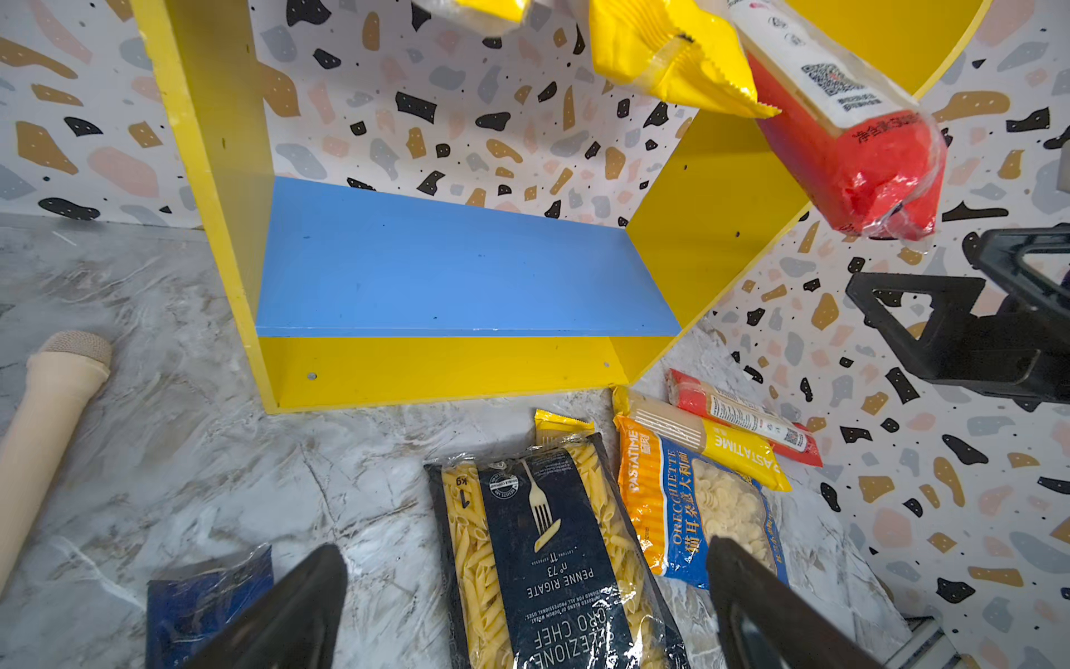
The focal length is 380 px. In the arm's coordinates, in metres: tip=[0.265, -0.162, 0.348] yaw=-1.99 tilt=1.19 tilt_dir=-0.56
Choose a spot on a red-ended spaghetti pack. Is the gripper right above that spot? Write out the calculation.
Red-ended spaghetti pack: at (852, 135)
Going straight down, the gripper lands at: (393, 661)
Gap right in the image ≈ 0.127 m
Gap up in the image ≈ 0.156 m
Image right, in the arm's axes = (cos(yaw), sin(yaw)) = (cos(-1.99), sin(-1.99)) = (-0.407, -0.913)
Image up, in the arm's axes = (-sin(yaw), cos(yaw)) = (0.913, -0.407)
Move = gap right · image right + gap up · image up = 0.127 · (-0.407, -0.913) + 0.156 · (0.913, -0.407) = (0.091, -0.179) m
New position = tip + move = (0.265, -0.162) + (0.091, -0.179) = (0.356, -0.341) m
Length of the move = √(0.091² + (-0.179)²) = 0.201 m
Lined up (within 0.02 m)? 0.201 ≥ 0.02, so no
